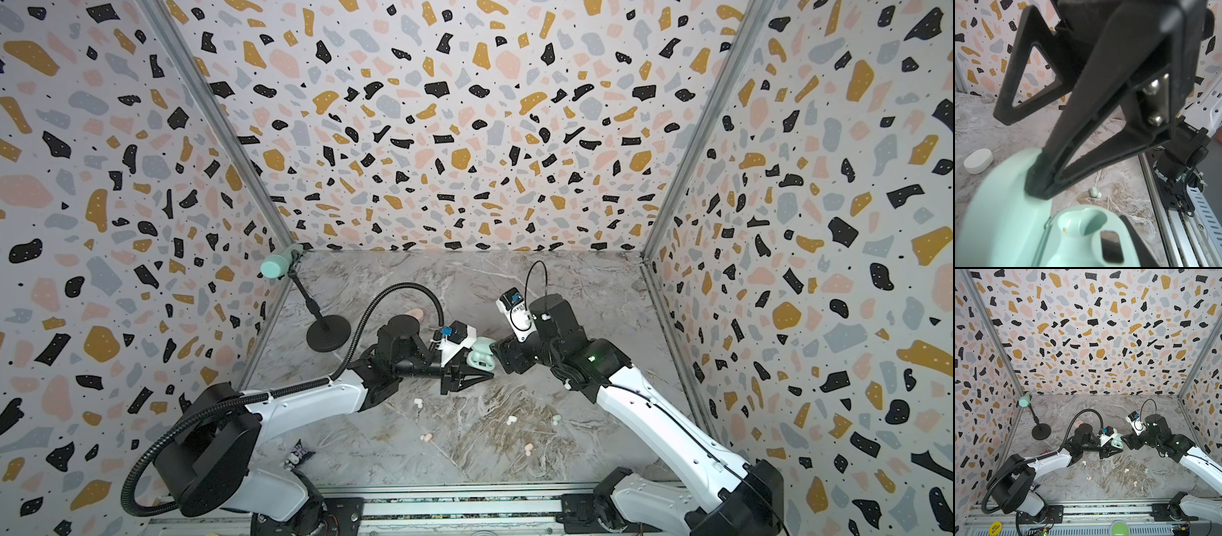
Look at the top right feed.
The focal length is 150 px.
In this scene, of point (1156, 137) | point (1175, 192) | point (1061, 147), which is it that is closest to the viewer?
point (1061, 147)

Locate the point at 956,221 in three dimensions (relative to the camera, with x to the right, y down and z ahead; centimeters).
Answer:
(-23.0, 14.3, 24.8)

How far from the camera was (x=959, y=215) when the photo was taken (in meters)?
0.26

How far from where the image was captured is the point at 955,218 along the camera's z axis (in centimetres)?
25.1

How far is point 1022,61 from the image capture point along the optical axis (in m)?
0.11

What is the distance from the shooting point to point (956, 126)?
433 millimetres

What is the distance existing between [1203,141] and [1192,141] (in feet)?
0.06

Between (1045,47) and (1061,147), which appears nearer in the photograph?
(1061,147)

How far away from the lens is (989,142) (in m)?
0.41

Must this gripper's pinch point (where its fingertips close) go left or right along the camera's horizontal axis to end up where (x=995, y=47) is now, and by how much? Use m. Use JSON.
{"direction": "left", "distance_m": 0.341}

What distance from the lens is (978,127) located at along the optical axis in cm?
44.5

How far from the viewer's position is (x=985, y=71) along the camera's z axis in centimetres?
61.0

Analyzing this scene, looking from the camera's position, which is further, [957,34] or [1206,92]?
[957,34]

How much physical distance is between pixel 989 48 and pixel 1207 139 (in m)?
0.73

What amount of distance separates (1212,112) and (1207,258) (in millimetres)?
257

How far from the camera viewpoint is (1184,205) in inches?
13.08

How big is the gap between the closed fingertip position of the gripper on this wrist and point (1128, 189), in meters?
0.29

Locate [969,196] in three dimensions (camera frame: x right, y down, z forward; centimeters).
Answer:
(-23.5, 11.6, 28.5)

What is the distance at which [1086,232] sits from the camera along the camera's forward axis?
69 millimetres

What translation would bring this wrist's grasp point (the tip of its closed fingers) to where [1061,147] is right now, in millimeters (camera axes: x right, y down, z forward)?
(-8, -50, -31)

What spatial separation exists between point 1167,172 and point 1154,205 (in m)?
0.09

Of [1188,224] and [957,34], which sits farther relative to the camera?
[957,34]

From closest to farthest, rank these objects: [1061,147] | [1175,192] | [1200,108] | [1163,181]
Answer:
[1061,147], [1200,108], [1175,192], [1163,181]

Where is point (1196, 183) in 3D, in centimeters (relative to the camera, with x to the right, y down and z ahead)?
(29.5, 12.9, 40.7)

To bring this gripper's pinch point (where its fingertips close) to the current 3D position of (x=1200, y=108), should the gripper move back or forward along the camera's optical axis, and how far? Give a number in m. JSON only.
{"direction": "forward", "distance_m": 0.219}

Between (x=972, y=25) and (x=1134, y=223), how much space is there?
756 mm

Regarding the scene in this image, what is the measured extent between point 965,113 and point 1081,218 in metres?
0.59
